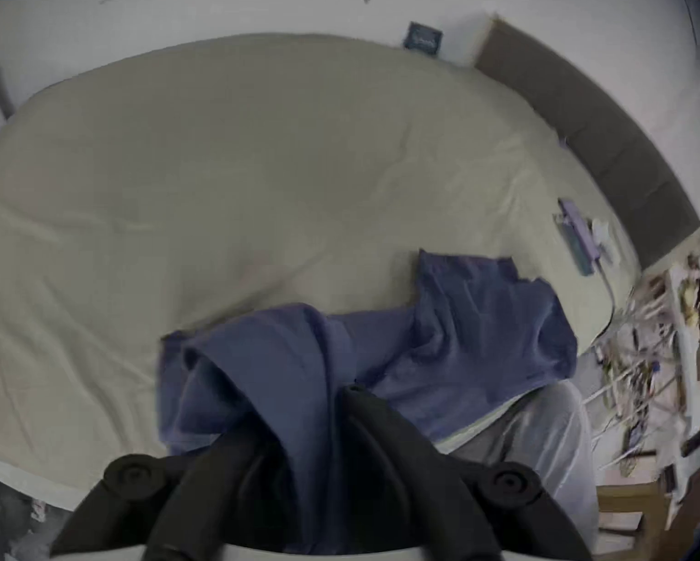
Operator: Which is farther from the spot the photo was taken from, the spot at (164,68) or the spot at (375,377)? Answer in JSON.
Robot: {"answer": "spot at (164,68)"}
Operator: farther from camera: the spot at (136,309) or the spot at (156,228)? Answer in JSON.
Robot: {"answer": "spot at (156,228)"}
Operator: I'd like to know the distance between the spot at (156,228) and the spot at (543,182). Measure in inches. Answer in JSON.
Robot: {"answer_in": 28.5}
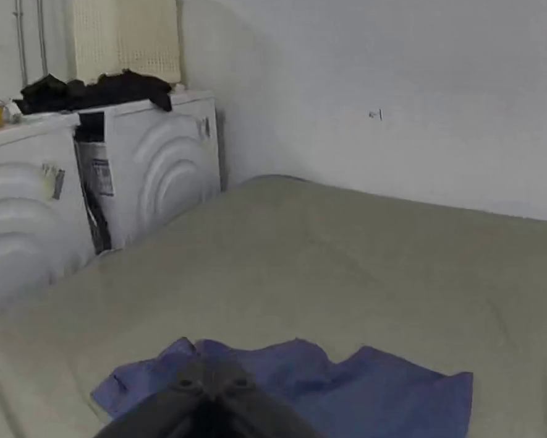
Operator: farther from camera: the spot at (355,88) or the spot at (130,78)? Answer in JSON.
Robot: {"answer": "spot at (355,88)"}
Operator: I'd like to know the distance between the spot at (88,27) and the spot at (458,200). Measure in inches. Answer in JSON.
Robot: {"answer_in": 57.9}
